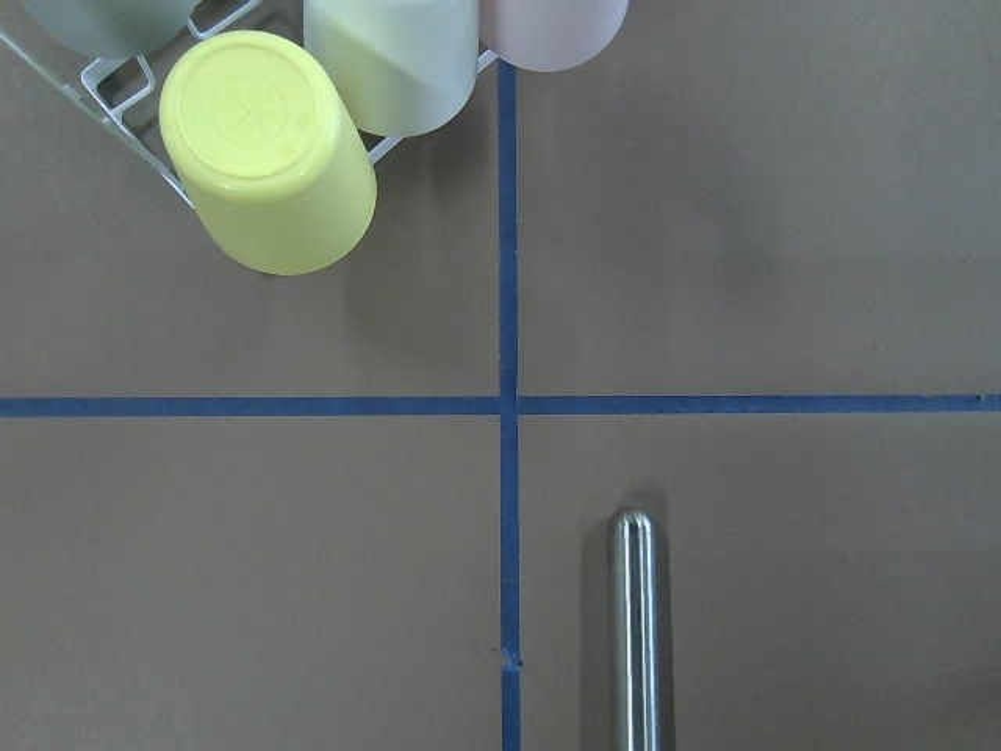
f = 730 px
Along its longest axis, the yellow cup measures 9.1 cm.
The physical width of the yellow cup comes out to 5.9 cm.
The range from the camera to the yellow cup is 23.3 cm.
